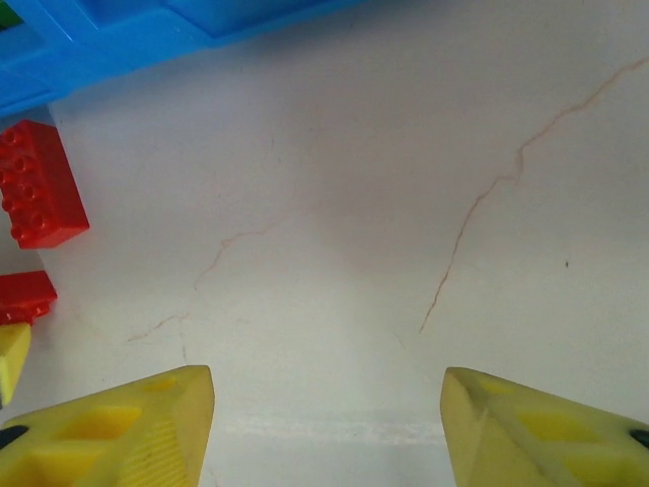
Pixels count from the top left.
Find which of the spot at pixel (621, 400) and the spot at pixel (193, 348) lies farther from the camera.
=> the spot at pixel (193, 348)
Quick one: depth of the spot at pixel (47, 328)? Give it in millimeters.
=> 236mm
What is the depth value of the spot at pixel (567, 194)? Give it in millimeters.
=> 157mm
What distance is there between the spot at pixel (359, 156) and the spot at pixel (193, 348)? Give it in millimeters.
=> 129mm
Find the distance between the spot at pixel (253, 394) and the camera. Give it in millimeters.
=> 199mm
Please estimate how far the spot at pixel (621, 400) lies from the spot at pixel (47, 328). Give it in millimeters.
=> 293mm
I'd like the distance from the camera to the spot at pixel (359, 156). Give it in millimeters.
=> 180mm
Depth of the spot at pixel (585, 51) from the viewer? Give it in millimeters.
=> 153mm
